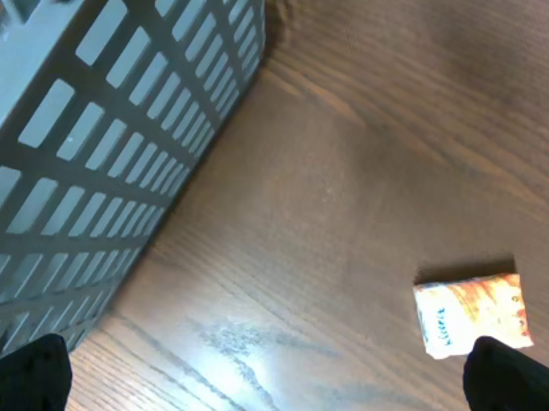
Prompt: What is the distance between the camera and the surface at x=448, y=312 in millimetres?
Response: approx. 319 mm

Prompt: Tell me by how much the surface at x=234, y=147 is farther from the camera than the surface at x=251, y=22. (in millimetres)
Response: approx. 94 mm

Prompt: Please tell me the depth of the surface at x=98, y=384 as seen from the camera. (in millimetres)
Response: approx. 376 mm

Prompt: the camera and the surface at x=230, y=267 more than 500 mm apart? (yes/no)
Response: no

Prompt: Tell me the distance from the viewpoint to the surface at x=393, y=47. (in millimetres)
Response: approx. 381 mm

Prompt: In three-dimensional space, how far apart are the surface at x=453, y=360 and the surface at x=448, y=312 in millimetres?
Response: approx. 53 mm

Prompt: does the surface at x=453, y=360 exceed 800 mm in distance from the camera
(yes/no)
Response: no

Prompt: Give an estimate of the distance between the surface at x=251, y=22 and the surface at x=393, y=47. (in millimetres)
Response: approx. 149 mm

